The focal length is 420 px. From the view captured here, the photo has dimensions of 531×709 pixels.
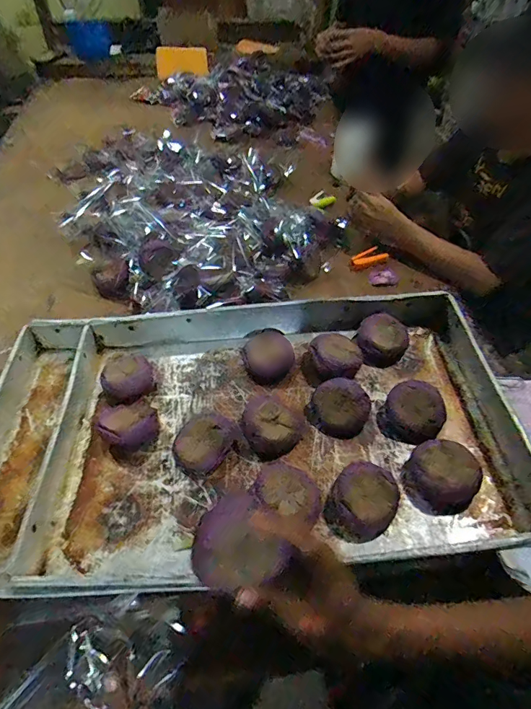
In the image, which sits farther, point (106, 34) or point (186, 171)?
point (106, 34)

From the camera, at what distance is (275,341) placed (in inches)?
28.00

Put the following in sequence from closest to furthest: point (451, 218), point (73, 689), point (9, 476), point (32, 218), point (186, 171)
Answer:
1. point (73, 689)
2. point (9, 476)
3. point (32, 218)
4. point (186, 171)
5. point (451, 218)

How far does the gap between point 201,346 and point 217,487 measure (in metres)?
0.266

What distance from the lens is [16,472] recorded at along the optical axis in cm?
58.9

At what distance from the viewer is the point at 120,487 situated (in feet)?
1.872

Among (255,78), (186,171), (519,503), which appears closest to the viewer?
(519,503)

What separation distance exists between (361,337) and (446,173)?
77.7 cm

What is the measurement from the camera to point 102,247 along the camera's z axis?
918 millimetres

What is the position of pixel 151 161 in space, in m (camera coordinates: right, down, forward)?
(-0.306, -0.516, 1.124)

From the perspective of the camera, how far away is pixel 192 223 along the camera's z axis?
960 mm

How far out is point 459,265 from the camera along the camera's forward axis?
1019 mm

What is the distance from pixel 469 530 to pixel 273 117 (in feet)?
4.390

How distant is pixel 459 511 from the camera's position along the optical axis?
0.525 metres

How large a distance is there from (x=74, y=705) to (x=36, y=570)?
17.9 centimetres

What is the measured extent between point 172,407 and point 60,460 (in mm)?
170

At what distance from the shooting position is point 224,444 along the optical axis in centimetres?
58.2

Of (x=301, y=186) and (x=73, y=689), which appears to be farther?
(x=301, y=186)

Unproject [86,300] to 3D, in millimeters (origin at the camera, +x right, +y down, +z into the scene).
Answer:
(-382, -115, 894)

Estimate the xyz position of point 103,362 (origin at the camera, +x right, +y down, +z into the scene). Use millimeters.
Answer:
(-274, 14, 710)

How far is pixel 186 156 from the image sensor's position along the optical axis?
1.161 m

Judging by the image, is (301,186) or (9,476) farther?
(301,186)

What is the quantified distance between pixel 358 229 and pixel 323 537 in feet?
2.545
